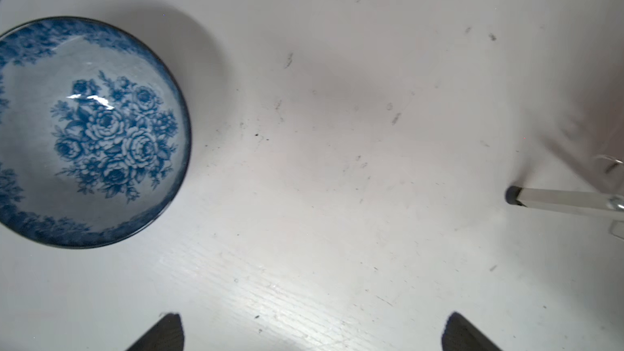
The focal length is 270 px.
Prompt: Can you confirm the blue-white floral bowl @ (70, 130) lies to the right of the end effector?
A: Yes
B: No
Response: B

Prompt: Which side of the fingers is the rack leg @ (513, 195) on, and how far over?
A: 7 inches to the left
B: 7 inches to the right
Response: B

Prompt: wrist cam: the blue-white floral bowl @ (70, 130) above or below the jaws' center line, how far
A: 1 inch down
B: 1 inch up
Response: B

